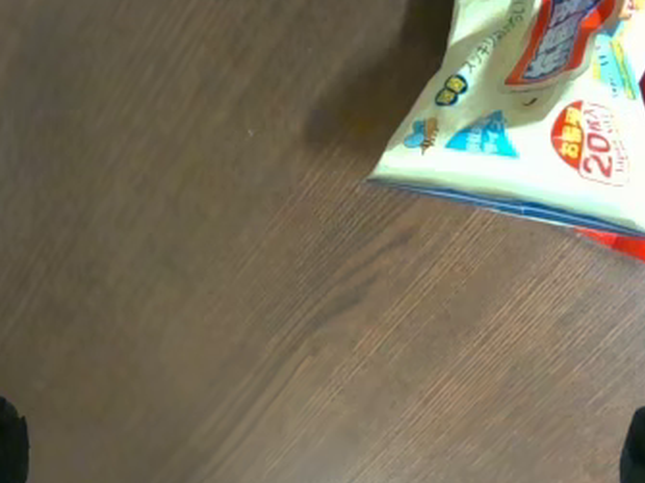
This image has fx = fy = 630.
Q1. As seen in the photo, which lies farther from the camera: the spot at pixel (251, 183) or the spot at pixel (439, 91)?
A1. the spot at pixel (251, 183)

Q2. I need the actual distance from the spot at pixel (395, 437) to the spot at pixel (409, 145), not the on-screen one.
A2. roughly 19.8 cm

Q3. how far between the spot at pixel (251, 183) and the spot at pixel (60, 14)
A3. roughly 16.5 cm

Q4. What's the distance from my viewpoint to the spot at pixel (409, 145)?
A4. roughly 30.7 cm

